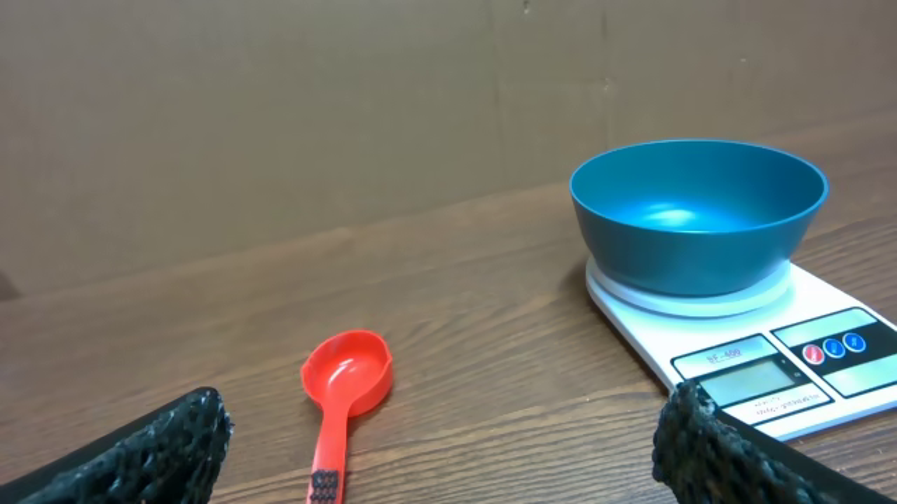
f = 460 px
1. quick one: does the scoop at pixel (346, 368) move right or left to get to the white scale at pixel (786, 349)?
Right
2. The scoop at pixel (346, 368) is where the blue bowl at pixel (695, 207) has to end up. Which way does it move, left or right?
Left
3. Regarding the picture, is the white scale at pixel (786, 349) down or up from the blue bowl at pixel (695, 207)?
Down
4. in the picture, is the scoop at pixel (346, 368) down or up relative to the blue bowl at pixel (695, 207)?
Down
